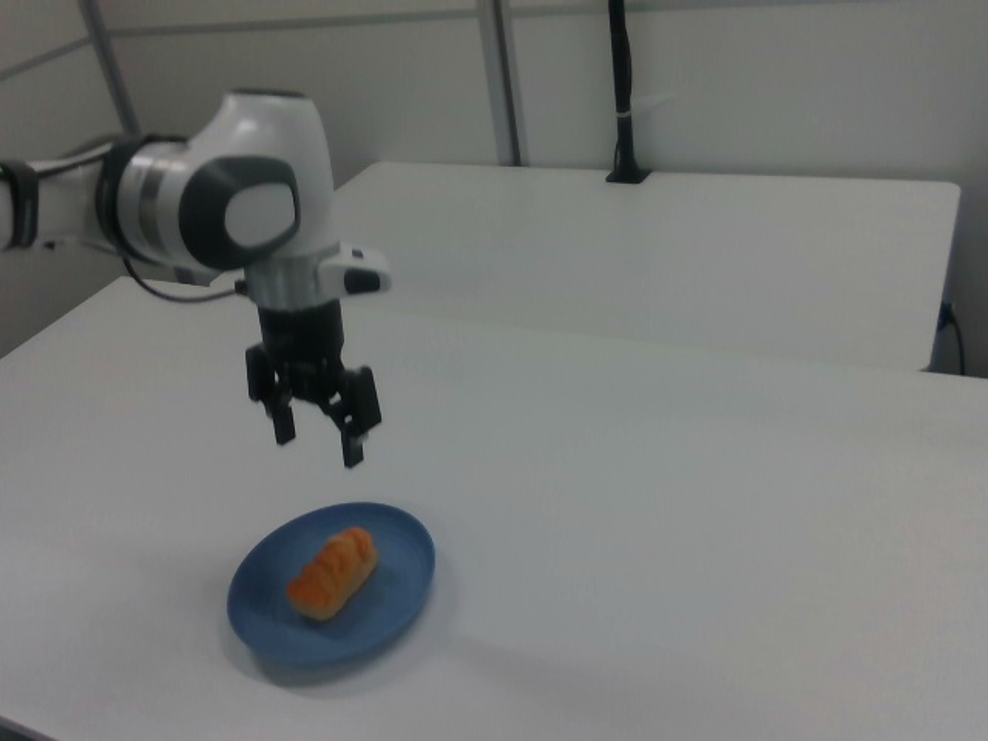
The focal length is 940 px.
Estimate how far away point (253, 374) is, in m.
0.930
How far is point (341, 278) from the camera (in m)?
0.834
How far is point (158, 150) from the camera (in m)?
0.751
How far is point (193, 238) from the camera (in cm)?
71.1
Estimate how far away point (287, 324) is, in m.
0.840
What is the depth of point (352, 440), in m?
0.892
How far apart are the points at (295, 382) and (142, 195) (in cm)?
24.2
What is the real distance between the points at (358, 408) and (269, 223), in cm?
19.9
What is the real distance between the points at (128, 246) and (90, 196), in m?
0.048
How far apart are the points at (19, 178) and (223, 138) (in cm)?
15.1
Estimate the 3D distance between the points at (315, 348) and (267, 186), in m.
0.172
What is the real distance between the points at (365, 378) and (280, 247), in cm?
14.5
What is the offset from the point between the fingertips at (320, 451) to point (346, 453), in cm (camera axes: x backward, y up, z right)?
4.0, 0.2, 3.3
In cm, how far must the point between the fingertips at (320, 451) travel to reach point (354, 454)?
5.6
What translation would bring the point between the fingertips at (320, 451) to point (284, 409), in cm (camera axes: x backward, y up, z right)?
-0.9, 4.1, -3.7
